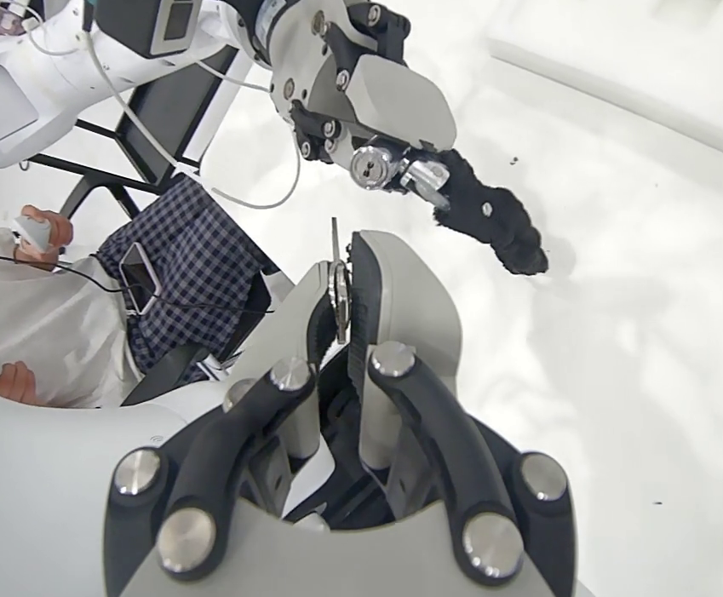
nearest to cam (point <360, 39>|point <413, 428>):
point <413, 428>
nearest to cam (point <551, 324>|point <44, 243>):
point <551, 324>
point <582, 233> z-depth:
403mm
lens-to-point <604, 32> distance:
362mm
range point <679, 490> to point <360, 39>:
451mm
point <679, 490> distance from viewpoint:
363mm
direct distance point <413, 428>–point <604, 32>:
460mm
